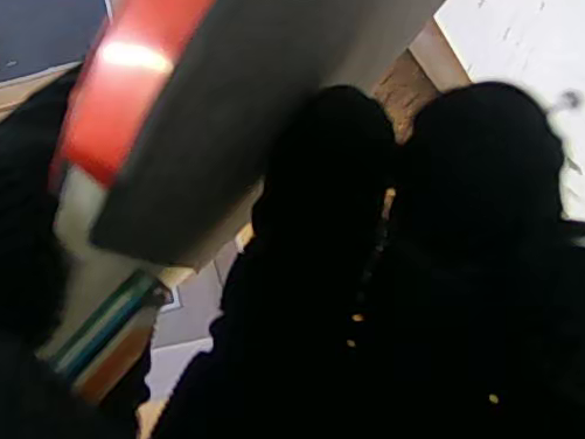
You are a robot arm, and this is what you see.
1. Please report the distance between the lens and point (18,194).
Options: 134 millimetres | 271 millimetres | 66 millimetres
66 millimetres
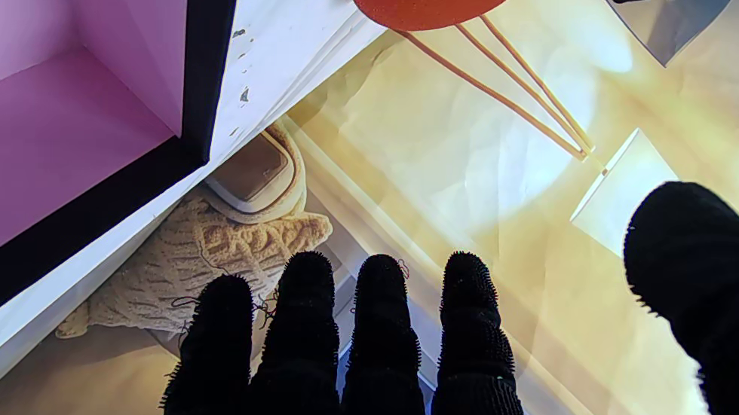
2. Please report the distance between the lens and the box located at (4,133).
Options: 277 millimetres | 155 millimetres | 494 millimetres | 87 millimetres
155 millimetres
